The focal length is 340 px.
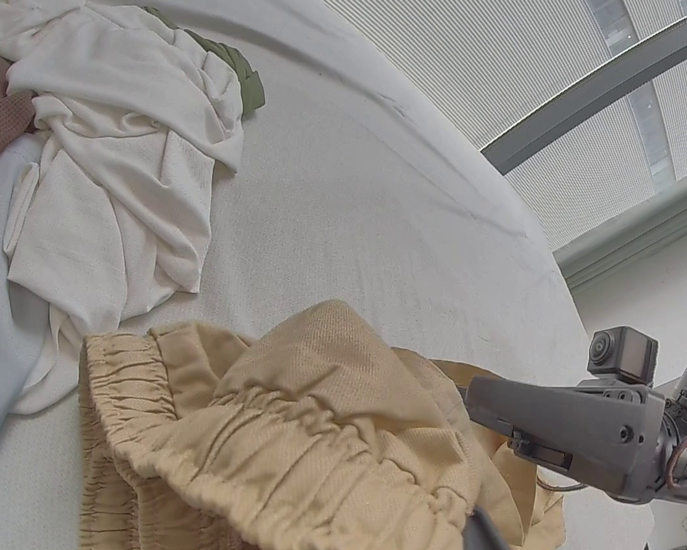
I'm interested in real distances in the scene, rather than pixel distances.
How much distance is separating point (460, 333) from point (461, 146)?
79.1 cm

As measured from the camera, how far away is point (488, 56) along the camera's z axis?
3.536 feet

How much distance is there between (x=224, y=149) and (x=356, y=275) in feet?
0.51

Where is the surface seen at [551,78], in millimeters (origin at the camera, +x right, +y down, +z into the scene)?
(772, -831, 1100)

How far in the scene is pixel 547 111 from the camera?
3.885ft

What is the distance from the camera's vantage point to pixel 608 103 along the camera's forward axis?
102.2 cm

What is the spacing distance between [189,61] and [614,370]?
37.3 centimetres

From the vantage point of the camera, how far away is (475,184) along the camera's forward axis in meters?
0.83

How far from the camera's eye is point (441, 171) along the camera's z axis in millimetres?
674

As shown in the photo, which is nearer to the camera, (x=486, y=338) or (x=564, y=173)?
(x=486, y=338)

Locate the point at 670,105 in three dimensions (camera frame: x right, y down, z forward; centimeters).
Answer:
(134.1, -83.4, 95.9)

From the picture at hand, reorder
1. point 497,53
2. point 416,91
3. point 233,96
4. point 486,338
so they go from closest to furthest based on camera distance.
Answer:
point 233,96 → point 486,338 → point 416,91 → point 497,53

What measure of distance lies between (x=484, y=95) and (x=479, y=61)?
0.15m

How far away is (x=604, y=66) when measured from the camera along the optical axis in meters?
1.01

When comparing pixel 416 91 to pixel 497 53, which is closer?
pixel 416 91

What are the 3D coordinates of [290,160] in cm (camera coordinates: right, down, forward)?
(-5.7, -11.7, 35.1)

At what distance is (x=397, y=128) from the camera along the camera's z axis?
2.029ft

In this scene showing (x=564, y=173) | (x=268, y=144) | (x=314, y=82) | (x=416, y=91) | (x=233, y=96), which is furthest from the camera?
(x=564, y=173)

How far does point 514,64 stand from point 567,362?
112.4 centimetres

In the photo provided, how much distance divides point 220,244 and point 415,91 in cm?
92.4

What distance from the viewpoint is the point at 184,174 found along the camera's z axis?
0.21 m

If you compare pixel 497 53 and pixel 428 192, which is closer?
pixel 428 192

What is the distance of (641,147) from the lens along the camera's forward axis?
1136 millimetres
